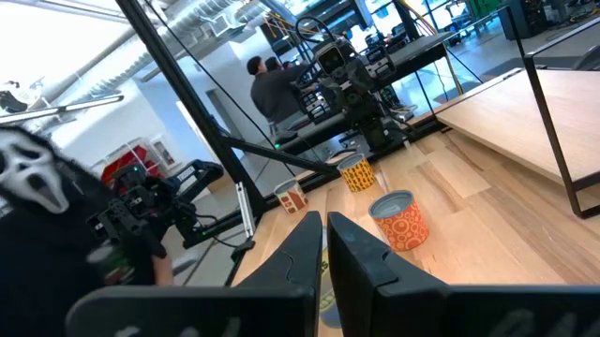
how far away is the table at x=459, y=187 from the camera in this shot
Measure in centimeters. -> approximately 46.4 cm
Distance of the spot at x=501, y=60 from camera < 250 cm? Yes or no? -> no
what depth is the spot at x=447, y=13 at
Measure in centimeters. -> approximately 381.3 cm
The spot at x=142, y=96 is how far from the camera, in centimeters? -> approximately 451.4 cm
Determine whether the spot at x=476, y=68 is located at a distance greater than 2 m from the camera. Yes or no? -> yes
